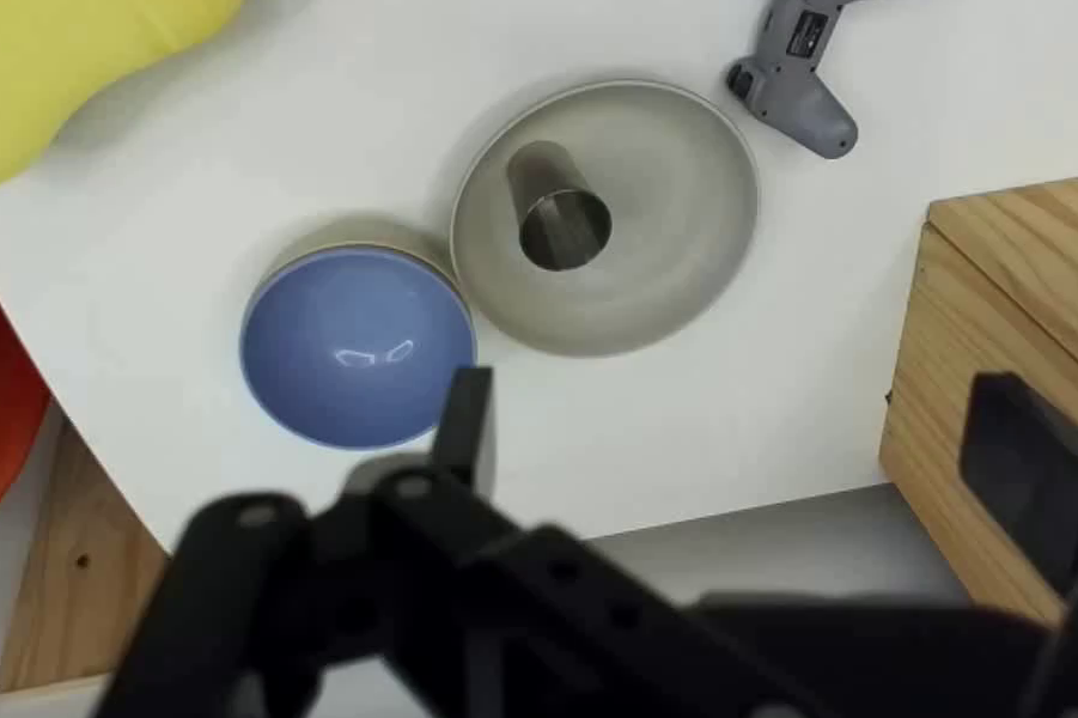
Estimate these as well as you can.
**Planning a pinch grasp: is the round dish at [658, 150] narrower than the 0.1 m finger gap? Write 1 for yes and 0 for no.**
0

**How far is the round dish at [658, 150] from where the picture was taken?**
~0.627 m

